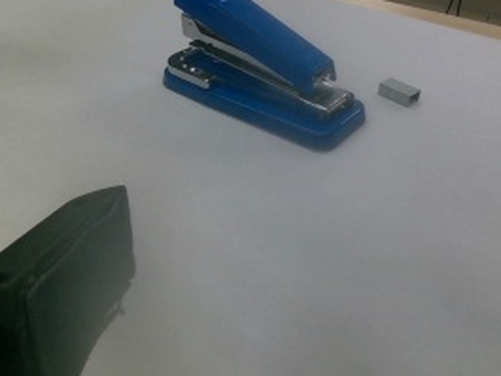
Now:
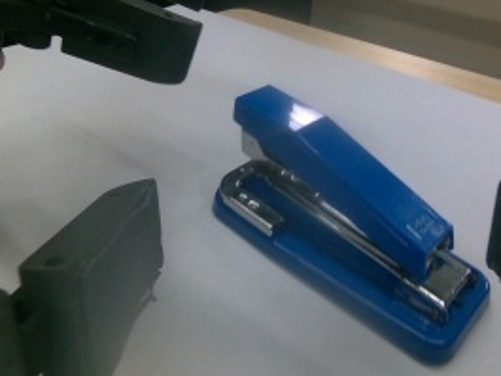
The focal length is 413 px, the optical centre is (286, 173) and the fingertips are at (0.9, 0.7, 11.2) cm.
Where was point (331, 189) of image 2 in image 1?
[244, 39]
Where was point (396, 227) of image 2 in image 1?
[288, 55]
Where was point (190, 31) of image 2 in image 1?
out of view
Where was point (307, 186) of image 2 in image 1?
[232, 49]
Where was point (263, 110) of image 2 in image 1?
out of view
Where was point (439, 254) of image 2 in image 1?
[326, 83]
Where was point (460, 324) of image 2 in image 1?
[340, 124]
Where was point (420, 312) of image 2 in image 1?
[311, 118]
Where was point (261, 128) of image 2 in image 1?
[195, 7]
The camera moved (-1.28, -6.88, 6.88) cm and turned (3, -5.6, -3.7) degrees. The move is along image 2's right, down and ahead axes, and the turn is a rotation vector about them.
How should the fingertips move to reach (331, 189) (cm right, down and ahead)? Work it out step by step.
Same point in image 1: (244, 39)
Lens distortion: small
With the camera's turn undone = (244, 39) rotated by (-3, 5.6, 3.7) degrees = (293, 62)
Shift in y = 62 - 189 = -127 px
Pixels from centre = 62 - 173 = -111 px
Depth = (focal length * move down - pixels from centre * move ahead) / shift = (413 * (-6.88) - (-111) * 6.88) / (-127) = (-2841.44 - (-763.68)) / (-127) = -2077.76 / (-127) = 16.4 cm
Right of the camera = (x - centre x) * depth / focal length = (331 - 286) * 16.4 / 413 = 1.8 cm
Down from the camera = (y - centre y) * depth / focal length = (189 - 173) * 16.4 / 413 = 0.6 cm
From the fingertips = (right, down, depth) - fingertips = (1.8, 0.6, 16.4) - (0.9, 0.7, 11.2) = (0.9, -0.1, 5.2) cm
Between the fingers? no
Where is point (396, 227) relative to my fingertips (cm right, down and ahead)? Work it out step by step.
Same point in image 1: (288, 55)
Lens distortion: small
With the camera's turn undone = (288, 55) rotated by (-3, 5.6, 3.7) degrees = (335, 79)
Shift in y = 79 - 227 = -148 px
Pixels from centre = 79 - 173 = -94 px
Depth = (focal length * move down - pixels from centre * move ahead) / shift = (413 * (-6.88) - (-94) * 6.88) / (-148) = (-2841.44 - (-646.72)) / (-148) = -2194.72 / (-148) = 14.8 cm
Right of the camera = (x - centre x) * depth / focal length = (396 - 286) * 14.8 / 413 = 3.9 cm
Down from the camera = (y - centre y) * depth / focal length = (227 - 173) * 14.8 / 413 = 1.9 cm
From the fingertips = (right, down, depth) - fingertips = (3.9, 1.9, 14.8) - (0.9, 0.7, 11.2) = (3.0, 1.2, 3.6) cm
Between the fingers? no
